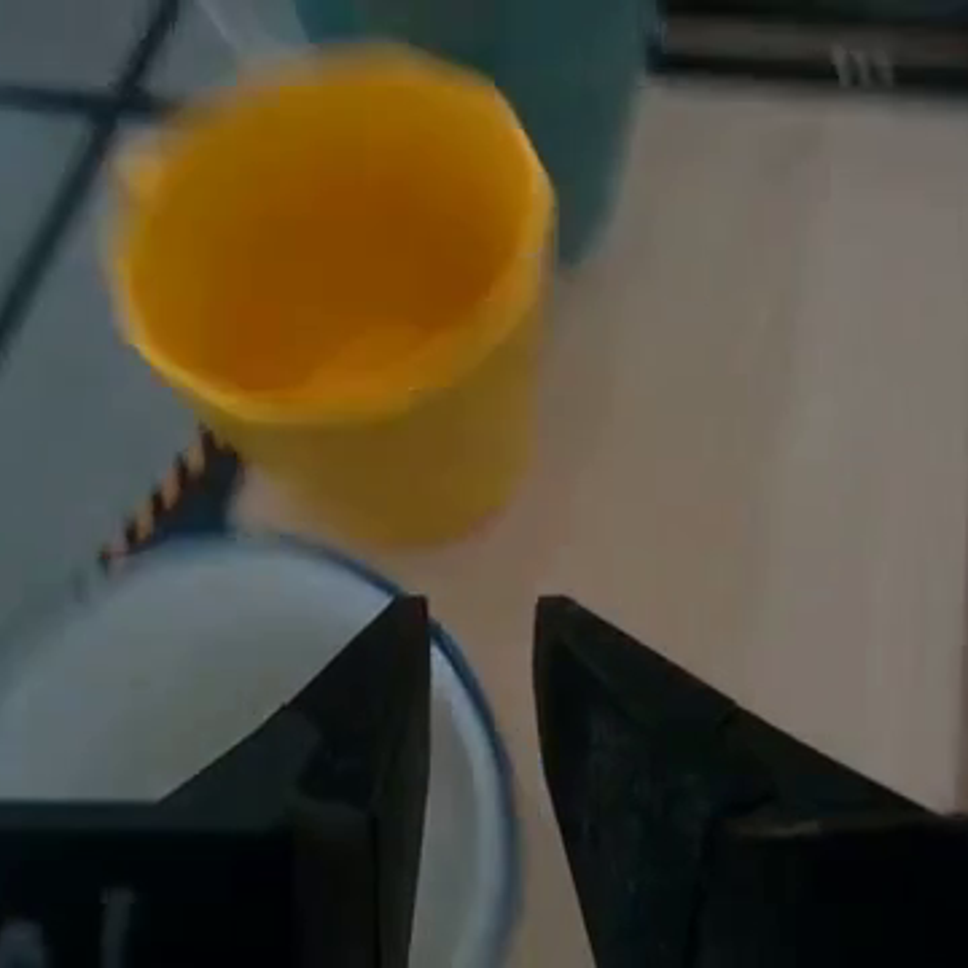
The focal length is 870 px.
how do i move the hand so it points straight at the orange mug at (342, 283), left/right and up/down left by 29 millimeters; up by 29 millimeters
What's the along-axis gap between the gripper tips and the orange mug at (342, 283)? ~136 millimeters
